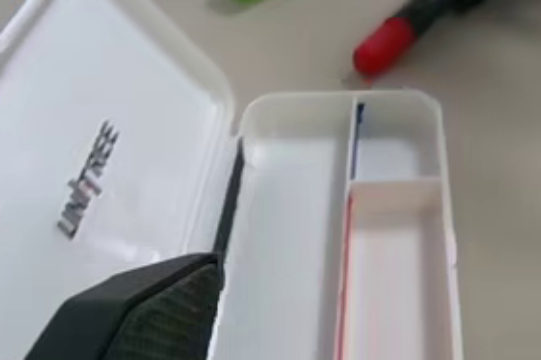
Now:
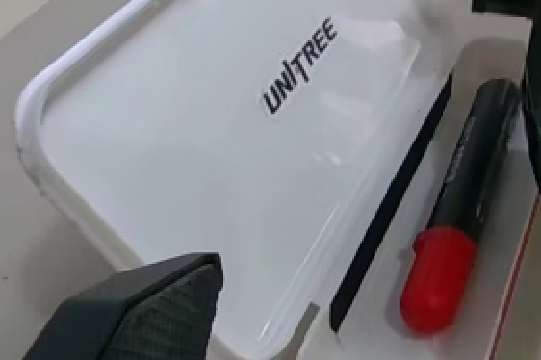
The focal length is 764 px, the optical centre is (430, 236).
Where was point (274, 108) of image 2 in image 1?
[71, 233]
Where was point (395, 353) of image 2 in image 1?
out of view
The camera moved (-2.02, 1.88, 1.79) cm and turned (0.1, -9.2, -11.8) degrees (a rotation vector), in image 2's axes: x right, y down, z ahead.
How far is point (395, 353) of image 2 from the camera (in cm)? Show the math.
Match in image 1: out of view, so can't triangulate
Estimated depth ≈ 22.3 cm
